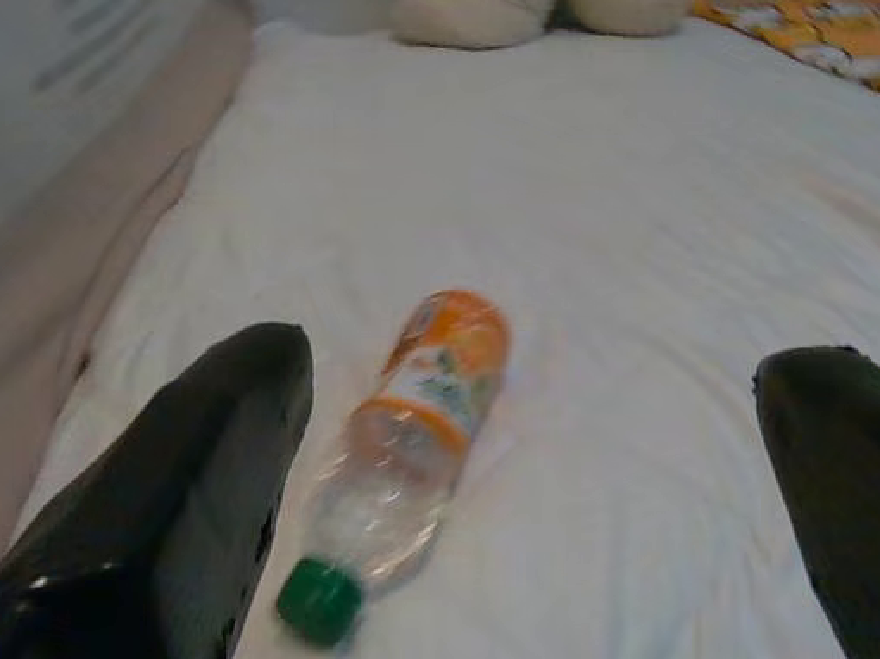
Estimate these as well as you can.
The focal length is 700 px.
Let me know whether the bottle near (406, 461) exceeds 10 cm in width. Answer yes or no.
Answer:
no
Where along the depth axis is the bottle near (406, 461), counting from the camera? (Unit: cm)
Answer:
The bottle near (406, 461) sits about 31.1 cm away.
